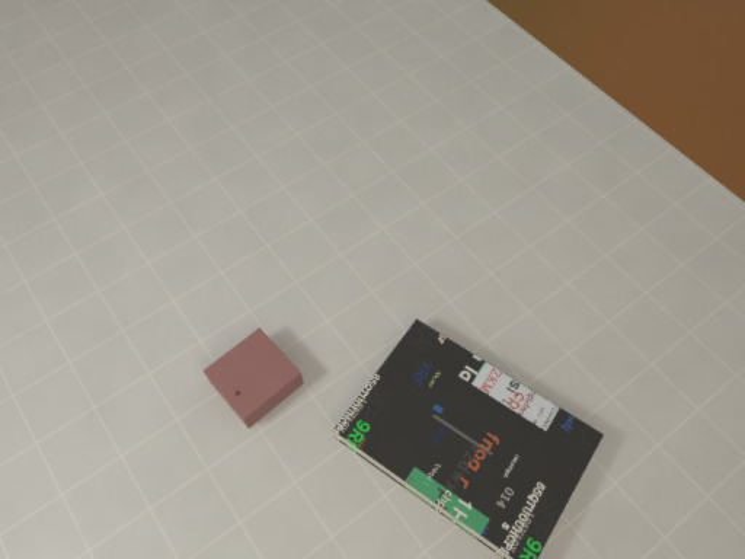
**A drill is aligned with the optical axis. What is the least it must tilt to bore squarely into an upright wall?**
Around 60°

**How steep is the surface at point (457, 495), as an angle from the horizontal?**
Around 0°

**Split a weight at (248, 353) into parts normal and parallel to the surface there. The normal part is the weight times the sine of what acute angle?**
Around 90°

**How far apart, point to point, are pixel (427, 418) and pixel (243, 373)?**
Around 17.7 cm

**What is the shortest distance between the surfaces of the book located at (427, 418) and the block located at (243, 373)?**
Around 5.6 cm

